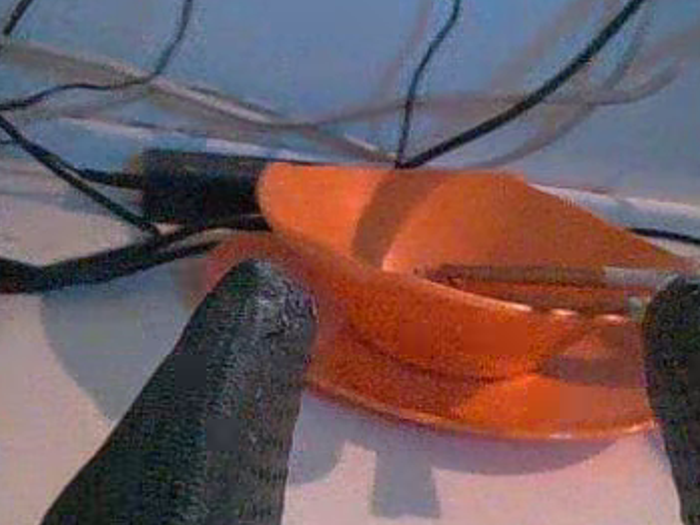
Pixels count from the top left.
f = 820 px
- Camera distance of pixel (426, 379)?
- Its depth is about 329 millimetres.
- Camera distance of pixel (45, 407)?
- Its depth is about 295 millimetres.
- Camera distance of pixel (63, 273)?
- Its depth is about 378 millimetres.
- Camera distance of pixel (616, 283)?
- Its depth is about 326 millimetres.
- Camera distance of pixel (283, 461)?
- Its depth is about 91 millimetres.
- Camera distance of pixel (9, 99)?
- Its depth is about 509 millimetres.
